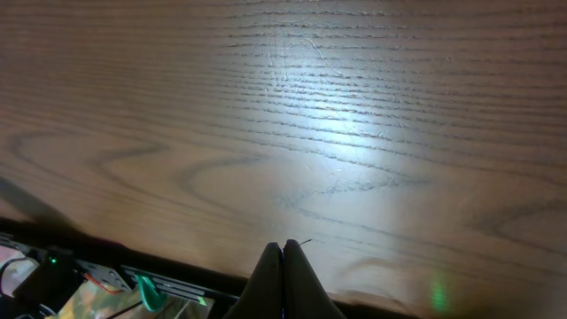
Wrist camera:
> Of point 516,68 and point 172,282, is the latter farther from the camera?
yep
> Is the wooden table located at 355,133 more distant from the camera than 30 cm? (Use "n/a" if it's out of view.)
nope
